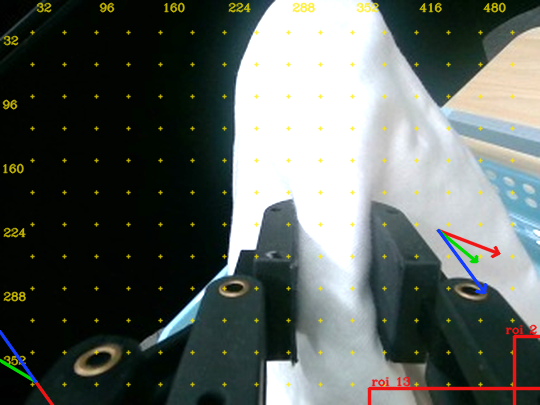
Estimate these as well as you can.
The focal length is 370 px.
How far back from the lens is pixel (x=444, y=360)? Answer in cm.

6.3

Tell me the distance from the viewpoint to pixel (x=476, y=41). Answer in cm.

117.1

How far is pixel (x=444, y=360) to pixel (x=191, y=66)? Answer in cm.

83.2

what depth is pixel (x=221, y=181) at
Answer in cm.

95.0

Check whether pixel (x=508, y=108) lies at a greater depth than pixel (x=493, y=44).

no

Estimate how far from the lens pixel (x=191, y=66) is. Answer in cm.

80.3

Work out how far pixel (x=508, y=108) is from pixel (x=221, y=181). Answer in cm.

70.3

